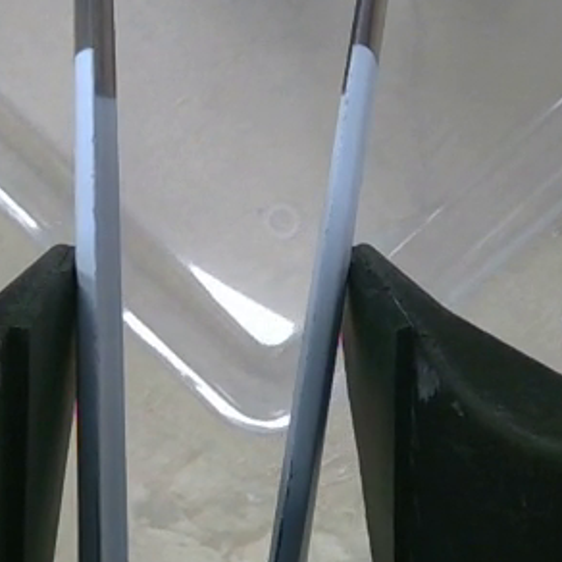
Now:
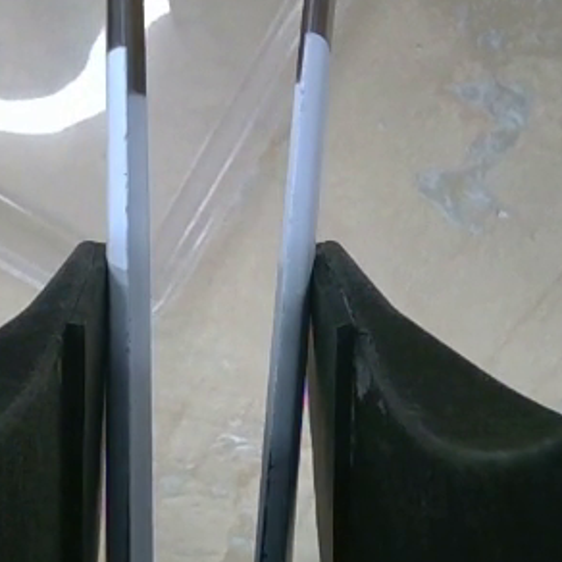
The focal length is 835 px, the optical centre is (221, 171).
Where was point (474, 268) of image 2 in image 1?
out of view
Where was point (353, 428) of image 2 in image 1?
on the gripper
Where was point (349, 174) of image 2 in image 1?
[495, 273]
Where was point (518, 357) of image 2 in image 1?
out of view
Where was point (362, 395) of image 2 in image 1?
on the gripper
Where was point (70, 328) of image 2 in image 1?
on the gripper
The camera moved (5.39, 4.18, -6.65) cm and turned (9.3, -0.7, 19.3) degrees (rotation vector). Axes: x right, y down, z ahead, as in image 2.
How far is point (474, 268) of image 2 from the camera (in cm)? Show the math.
In image 1: out of view, so can't triangulate
Estimated depth ≈ 32.4 cm
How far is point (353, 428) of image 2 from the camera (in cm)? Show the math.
In image 1: it moves with the camera, so can't triangulate
Estimated depth ≈ 9.2 cm
